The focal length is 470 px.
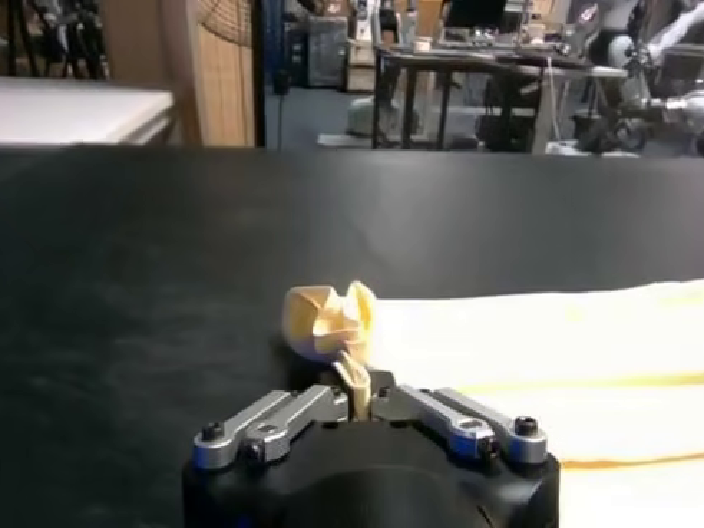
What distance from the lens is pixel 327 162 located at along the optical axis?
552 mm

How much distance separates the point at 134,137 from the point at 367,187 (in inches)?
19.03

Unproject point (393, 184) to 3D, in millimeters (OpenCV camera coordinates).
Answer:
(43, -84, 498)

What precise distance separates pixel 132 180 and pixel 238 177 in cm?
10.8

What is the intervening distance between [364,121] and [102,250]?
3.794 m

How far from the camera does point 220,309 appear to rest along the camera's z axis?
0.284m

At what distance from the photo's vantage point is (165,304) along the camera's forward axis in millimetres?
285

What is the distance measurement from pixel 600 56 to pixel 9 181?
9.629 feet

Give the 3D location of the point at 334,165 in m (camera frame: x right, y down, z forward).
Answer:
(-0.020, -0.113, 0.543)

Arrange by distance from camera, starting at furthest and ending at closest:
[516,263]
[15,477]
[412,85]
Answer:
[412,85]
[516,263]
[15,477]

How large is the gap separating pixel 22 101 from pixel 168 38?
60.5cm

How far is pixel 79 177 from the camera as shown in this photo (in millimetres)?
478

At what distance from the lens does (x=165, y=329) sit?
0.263 metres

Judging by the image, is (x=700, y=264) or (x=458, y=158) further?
(x=458, y=158)

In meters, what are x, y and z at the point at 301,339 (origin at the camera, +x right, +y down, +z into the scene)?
(-0.026, 0.039, 0.245)

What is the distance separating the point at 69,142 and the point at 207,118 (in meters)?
0.429

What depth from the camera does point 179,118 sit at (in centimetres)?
103.2

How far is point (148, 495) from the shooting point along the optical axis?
0.567 ft

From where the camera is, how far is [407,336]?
27.3 cm

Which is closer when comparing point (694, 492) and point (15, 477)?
point (15, 477)

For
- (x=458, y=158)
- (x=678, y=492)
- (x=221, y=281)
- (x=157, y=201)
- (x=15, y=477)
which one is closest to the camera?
(x=15, y=477)

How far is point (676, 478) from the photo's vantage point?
222 mm

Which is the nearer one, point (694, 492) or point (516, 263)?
point (694, 492)
